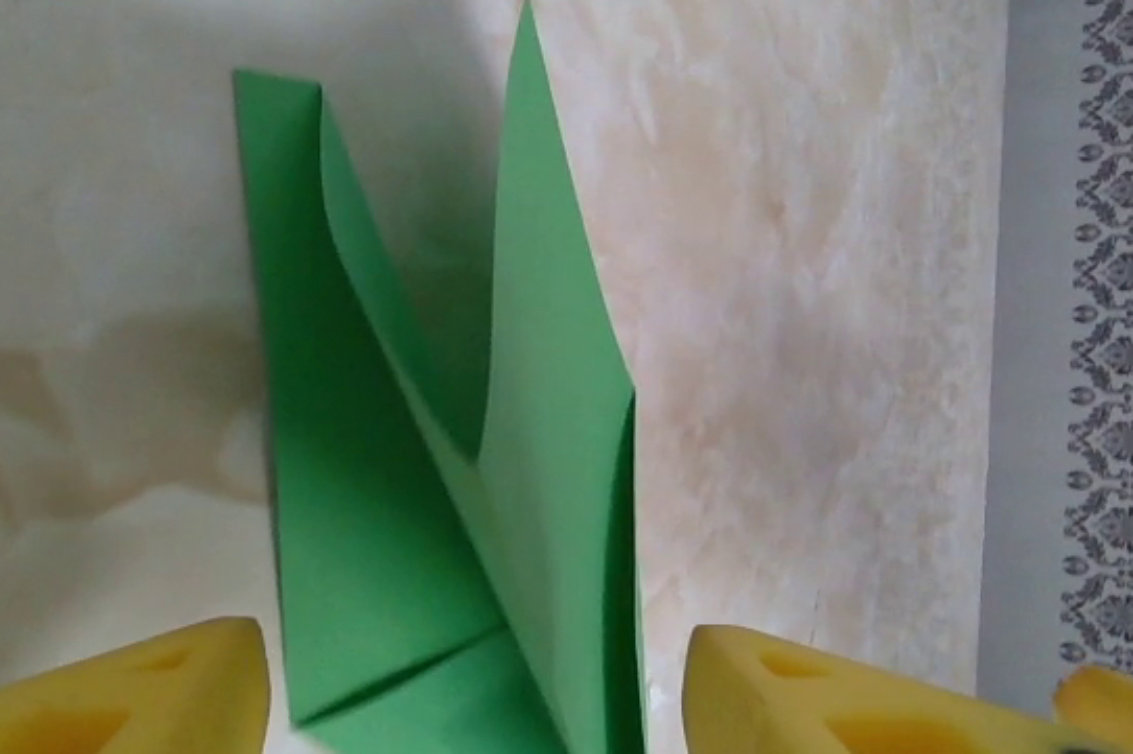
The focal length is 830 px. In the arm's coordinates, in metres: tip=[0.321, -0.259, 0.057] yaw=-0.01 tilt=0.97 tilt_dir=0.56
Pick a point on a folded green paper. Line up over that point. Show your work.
Folded green paper: at (444, 548)
Where the gripper would land: (254, 598)
Error right in the image ≈ 0.040 m
Error up in the image ≈ 0.001 m
Image right, in the arm's axes = (cos(yaw), sin(yaw)) = (cos(-0.01), sin(-0.01)) = (1.000, -0.010)
Image up, in the arm's axes = (-sin(yaw), cos(yaw)) = (0.010, 1.000)
Move = error right × image right + error up × image up = 0.040 × (1.000, -0.010) + 0.001 × (0.010, 1.000) = (0.040, 0.001) m
Target = tip + move = (0.321, -0.259) + (0.040, 0.001) = (0.361, -0.258) m
Distance to move = √(0.040² + 0.001²) = 0.040 m
Lined up already (within 0.02 m)? 0.040 ≥ 0.02, so no
